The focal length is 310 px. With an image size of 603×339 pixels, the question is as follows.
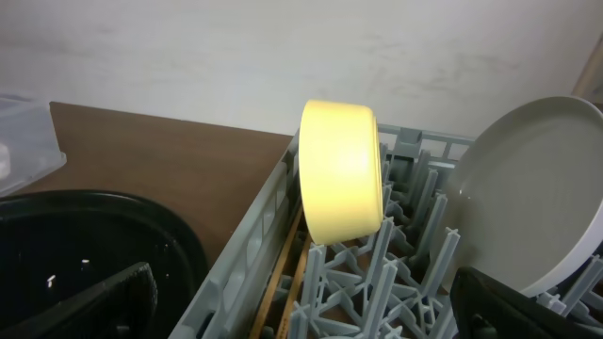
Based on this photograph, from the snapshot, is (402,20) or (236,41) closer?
(402,20)

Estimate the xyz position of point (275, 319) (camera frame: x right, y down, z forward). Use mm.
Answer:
(-20, 130, 261)

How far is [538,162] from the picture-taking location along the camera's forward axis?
0.26 metres

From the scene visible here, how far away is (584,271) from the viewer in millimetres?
245

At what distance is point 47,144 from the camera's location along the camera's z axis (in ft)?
1.44

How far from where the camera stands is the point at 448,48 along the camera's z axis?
1.711 ft

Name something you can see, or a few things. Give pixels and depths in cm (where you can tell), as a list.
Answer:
- chopsticks (299,274)
- bowl (341,169): 21.6 cm
- plate (537,189): 25.1 cm

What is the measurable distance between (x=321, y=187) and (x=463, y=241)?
18.5cm

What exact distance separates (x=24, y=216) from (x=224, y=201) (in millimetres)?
232

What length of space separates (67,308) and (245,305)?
187 mm

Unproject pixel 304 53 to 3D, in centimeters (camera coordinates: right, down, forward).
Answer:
(1.1, -21.5, 56.9)

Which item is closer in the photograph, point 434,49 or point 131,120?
point 434,49

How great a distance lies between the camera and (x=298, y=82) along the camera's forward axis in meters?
0.59

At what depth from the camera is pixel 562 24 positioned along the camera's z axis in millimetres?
478

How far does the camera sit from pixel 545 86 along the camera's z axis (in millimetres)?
518

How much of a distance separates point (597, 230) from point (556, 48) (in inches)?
18.26

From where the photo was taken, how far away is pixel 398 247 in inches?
14.01

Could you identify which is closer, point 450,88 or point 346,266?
point 346,266
